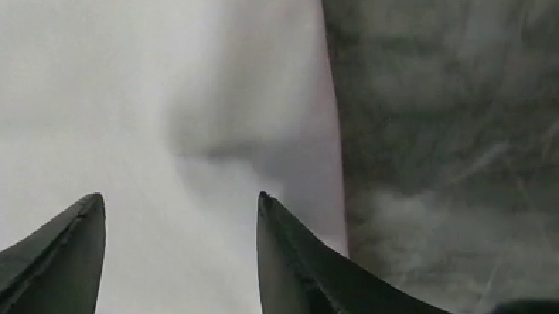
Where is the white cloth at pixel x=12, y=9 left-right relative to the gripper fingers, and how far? left by 48 mm
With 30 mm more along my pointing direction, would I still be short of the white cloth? yep
